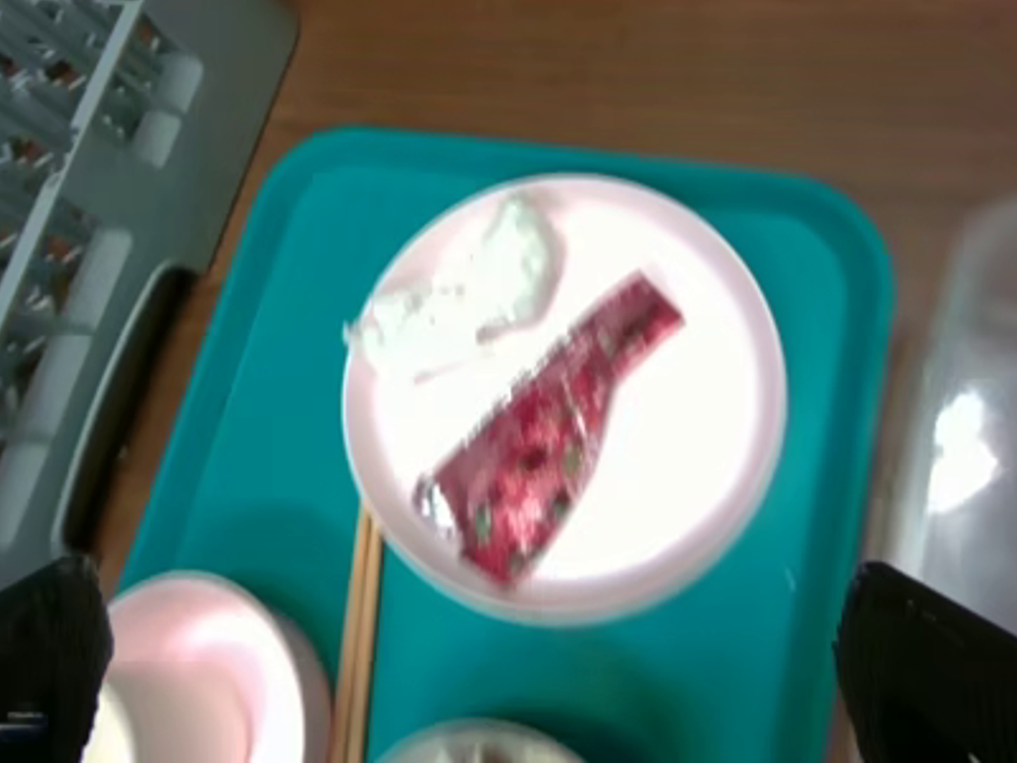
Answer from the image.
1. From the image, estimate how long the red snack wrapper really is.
around 13.1cm
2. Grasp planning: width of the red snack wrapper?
Somewhere near 4.5cm.
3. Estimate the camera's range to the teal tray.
31.3cm from the camera.
